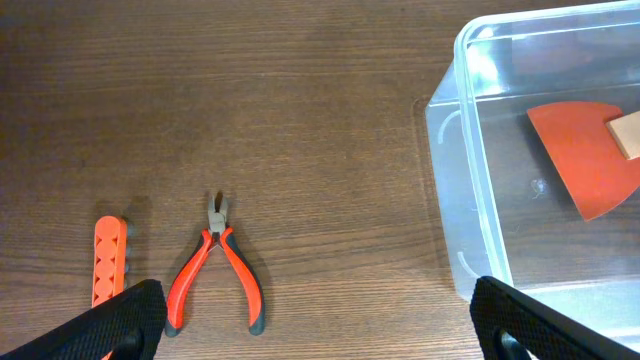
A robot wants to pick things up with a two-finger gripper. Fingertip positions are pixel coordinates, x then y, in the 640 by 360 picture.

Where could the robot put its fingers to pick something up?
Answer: [[100, 308], [138, 209]]

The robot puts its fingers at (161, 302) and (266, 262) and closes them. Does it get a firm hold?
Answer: Yes

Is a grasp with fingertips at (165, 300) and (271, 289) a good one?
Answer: Yes

